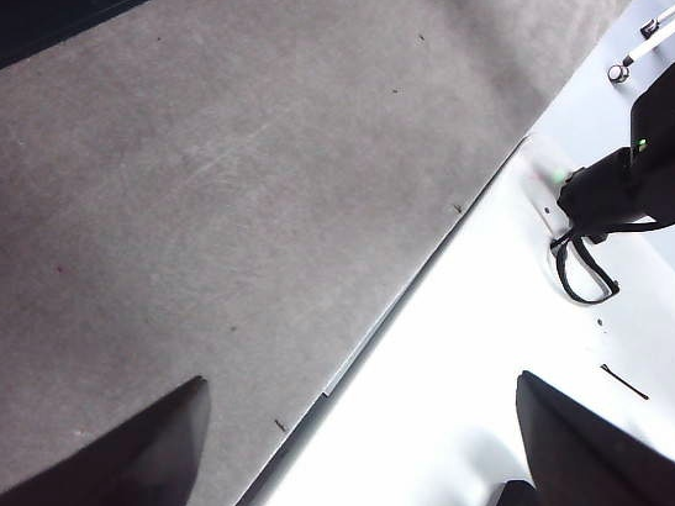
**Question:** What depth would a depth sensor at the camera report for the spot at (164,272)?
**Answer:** 313 millimeters.

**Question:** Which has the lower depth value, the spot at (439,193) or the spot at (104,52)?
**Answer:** The spot at (104,52).

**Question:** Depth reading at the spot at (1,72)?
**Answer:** 308 millimeters.

